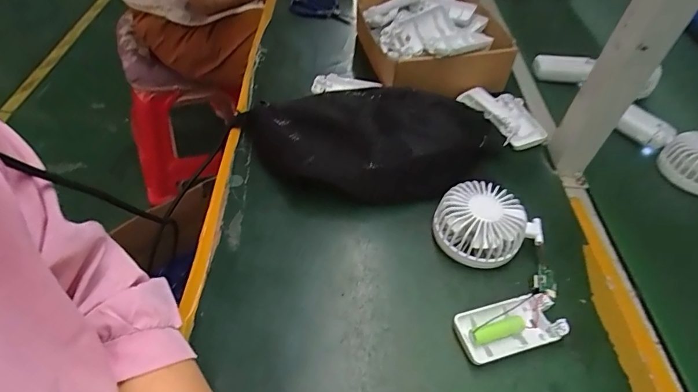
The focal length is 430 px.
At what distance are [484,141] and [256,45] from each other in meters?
0.382

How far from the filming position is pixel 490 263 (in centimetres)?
42.0

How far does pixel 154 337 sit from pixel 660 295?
2.590 ft

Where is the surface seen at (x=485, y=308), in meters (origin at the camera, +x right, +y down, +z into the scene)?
(0.122, 0.101, 0.388)

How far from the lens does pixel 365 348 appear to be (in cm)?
37.6

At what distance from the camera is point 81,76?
5.739 feet

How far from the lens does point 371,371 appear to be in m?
0.363

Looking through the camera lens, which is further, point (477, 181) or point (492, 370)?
point (477, 181)

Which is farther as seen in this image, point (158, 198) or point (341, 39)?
point (158, 198)

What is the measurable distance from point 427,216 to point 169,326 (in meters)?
0.265

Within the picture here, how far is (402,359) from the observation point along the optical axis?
370 millimetres

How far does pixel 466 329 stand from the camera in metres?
0.376

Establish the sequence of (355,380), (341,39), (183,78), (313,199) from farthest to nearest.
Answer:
(183,78)
(341,39)
(313,199)
(355,380)

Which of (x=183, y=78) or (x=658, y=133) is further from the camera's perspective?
(x=183, y=78)

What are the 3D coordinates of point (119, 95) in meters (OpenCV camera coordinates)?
(-0.920, -0.403, 1.740)

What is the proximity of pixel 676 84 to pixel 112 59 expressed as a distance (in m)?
1.826

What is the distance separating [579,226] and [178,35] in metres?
0.811

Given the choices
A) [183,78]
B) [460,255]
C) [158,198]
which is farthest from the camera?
[158,198]

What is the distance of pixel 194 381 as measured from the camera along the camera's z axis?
31.3 cm

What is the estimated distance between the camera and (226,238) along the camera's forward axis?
1.448 ft

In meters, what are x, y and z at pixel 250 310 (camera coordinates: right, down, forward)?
(-0.088, 0.102, 0.388)

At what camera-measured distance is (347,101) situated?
500mm
